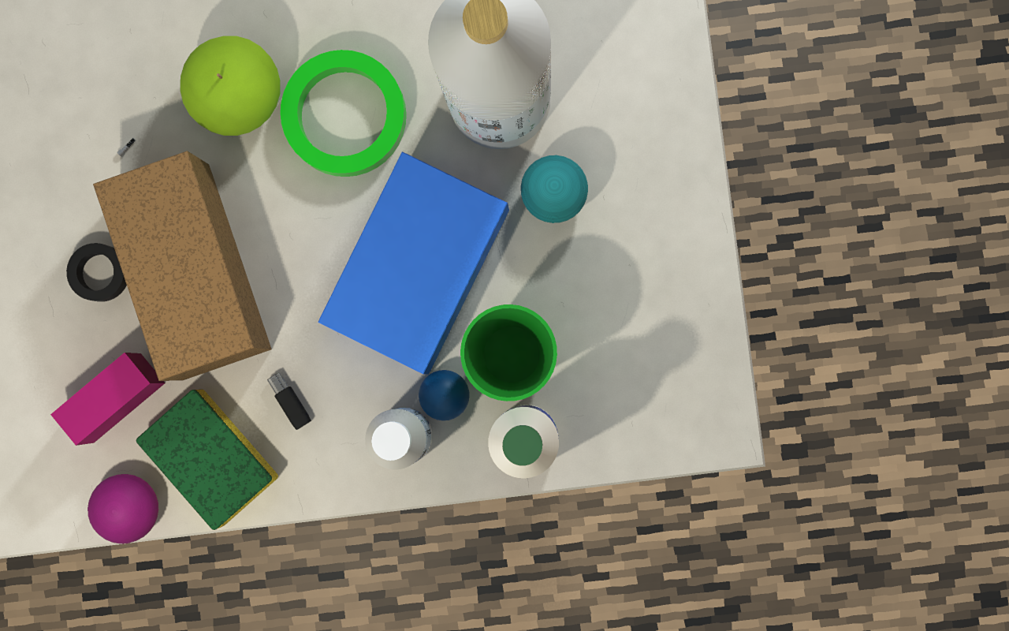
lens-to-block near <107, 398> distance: 132 centimeters
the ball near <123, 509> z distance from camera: 132 centimeters
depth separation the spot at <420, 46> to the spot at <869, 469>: 57 centimeters
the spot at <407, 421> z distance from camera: 128 centimeters
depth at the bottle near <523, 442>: 119 centimeters
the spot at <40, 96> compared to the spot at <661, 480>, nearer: the spot at <40, 96>
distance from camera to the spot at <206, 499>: 133 centimeters
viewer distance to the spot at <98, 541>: 137 centimeters
